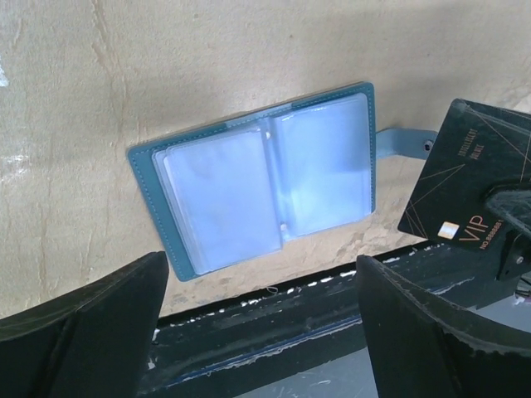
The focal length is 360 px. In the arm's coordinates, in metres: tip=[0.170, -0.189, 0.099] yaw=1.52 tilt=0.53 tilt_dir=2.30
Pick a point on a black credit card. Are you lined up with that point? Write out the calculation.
Black credit card: pixel (499, 144)
Going straight down, the gripper lands at: (214, 185)
Error right in the picture: about 0.120 m
Error up in the picture: about 0.037 m
Picture right, in the arm's axes = (cos(yaw), sin(yaw)) = (cos(1.52), sin(1.52)) = (0.051, 0.999)
Picture up, in the arm's axes = (-sin(yaw), cos(yaw)) = (-0.999, 0.051)
Move = error right * picture right + error up * picture up = 0.120 * (0.051, 0.999) + 0.037 * (-0.999, 0.051) = (-0.031, 0.122) m
Goal = tip + move = (0.170, -0.189) + (-0.031, 0.122) = (0.139, -0.067) m
Distance to move = sqrt((-0.031)^2 + 0.122^2) = 0.126 m
Lined up (within 0.02 m)? 0.126 >= 0.02, so no
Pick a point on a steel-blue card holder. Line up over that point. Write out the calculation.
Steel-blue card holder: pixel (257, 180)
Going straight down, the gripper lands at: (214, 185)
Error right in the picture: about 0.028 m
Error up in the picture: about -0.002 m
Picture right, in the arm's axes = (cos(yaw), sin(yaw)) = (cos(1.52), sin(1.52)) = (0.051, 0.999)
Picture up, in the arm's axes = (-sin(yaw), cos(yaw)) = (-0.999, 0.051)
Move = error right * picture right + error up * picture up = 0.028 * (0.051, 0.999) + (-0.002) * (-0.999, 0.051) = (0.003, 0.028) m
Goal = tip + move = (0.170, -0.189) + (0.003, 0.028) = (0.173, -0.161) m
Distance to move = sqrt(0.003^2 + 0.028^2) = 0.028 m
Already lined up (within 0.02 m)? 0.028 >= 0.02, so no
